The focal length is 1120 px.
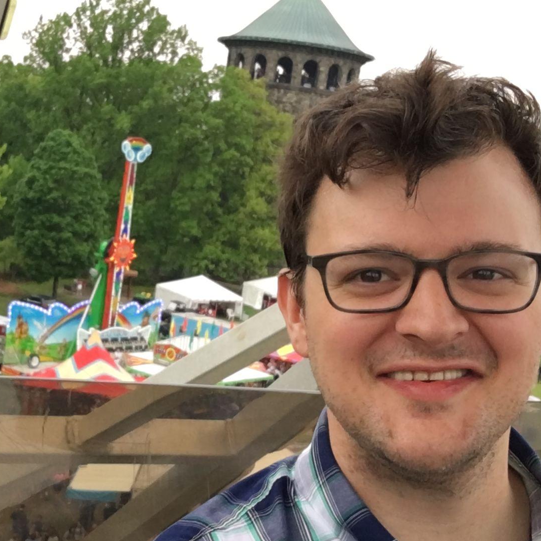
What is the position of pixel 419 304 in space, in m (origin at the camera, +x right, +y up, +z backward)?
(0.21, -0.05, -1.59)

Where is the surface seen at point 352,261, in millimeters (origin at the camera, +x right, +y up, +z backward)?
(117, 13, -1624)

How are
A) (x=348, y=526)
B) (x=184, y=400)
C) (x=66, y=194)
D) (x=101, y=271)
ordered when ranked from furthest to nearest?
(x=66, y=194) > (x=101, y=271) > (x=184, y=400) > (x=348, y=526)

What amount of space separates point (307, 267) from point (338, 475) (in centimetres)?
32

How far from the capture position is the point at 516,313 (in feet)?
5.35

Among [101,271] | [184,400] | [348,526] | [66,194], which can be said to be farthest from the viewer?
[66,194]

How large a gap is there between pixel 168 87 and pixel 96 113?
2300 mm

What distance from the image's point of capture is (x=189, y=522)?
1553 mm

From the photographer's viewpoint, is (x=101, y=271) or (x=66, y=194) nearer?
(x=101, y=271)

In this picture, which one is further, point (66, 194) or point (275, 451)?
point (66, 194)

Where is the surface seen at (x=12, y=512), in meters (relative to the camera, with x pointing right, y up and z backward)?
(-0.49, -0.46, -2.08)

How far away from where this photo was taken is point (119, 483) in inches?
86.6

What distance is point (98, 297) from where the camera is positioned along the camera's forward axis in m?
24.0

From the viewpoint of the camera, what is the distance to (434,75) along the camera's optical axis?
174 cm

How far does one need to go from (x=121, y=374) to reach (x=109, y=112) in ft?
48.9

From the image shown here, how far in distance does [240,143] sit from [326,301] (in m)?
32.1

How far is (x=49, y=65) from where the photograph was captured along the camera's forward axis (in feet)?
112

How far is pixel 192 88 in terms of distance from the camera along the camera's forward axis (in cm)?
3452

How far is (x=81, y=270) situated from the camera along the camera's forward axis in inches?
1312

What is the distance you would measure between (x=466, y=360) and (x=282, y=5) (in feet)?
177

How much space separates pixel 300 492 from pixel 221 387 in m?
0.78

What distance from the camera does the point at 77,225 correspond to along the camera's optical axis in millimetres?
32227

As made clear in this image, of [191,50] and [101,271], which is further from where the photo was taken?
[191,50]
